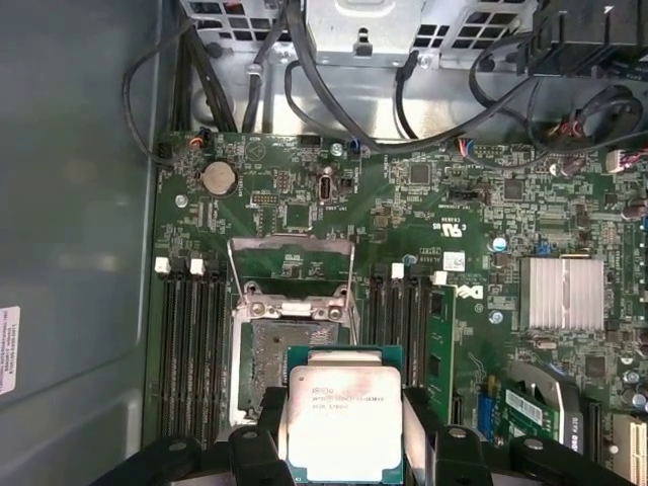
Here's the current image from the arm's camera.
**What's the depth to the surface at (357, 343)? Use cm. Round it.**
24 centimeters

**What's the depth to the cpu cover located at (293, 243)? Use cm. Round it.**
25 centimeters

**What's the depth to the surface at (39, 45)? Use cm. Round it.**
15 centimeters

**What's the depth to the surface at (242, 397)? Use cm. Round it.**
24 centimeters

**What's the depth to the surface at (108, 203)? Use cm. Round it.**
20 centimeters

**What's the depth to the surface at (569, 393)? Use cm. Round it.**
17 centimeters

